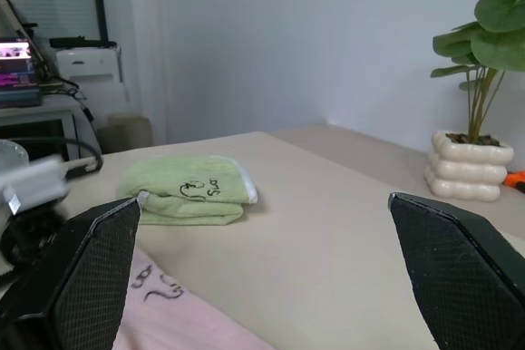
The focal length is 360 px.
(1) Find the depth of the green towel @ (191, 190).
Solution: Its depth is about 17.1 in.
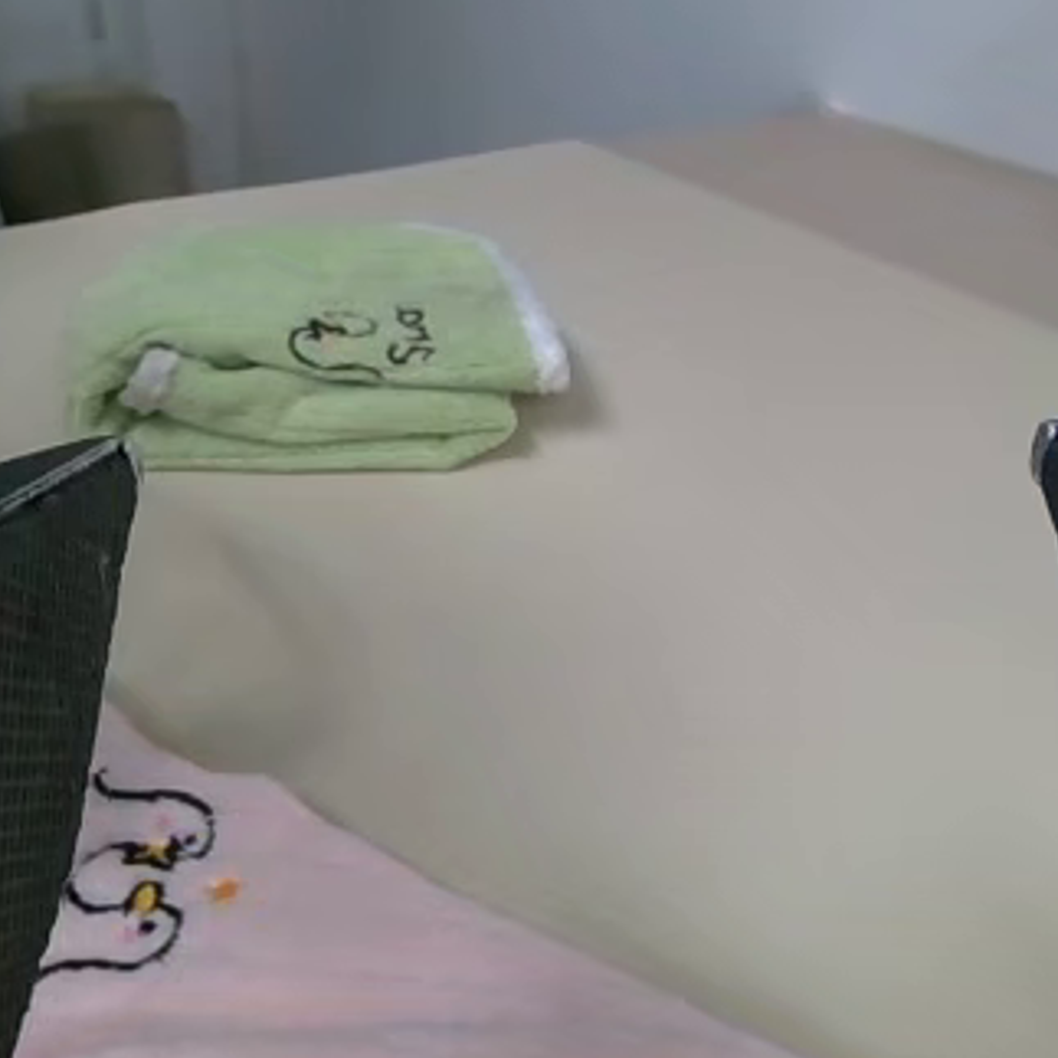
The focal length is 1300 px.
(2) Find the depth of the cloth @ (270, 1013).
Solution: Its depth is about 9.1 in.
